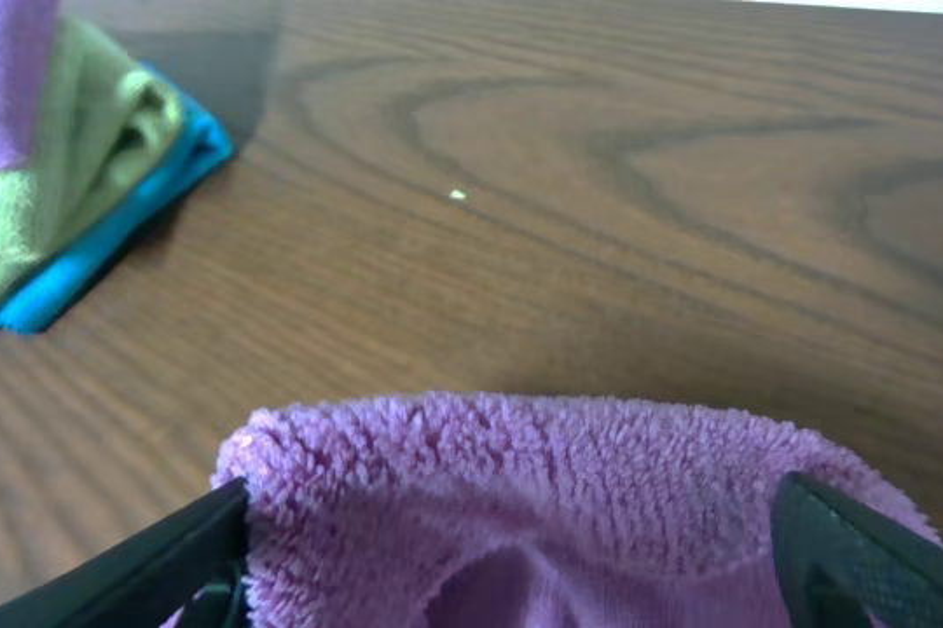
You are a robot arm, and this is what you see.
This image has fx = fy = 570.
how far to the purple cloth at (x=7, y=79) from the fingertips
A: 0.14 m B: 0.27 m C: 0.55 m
B
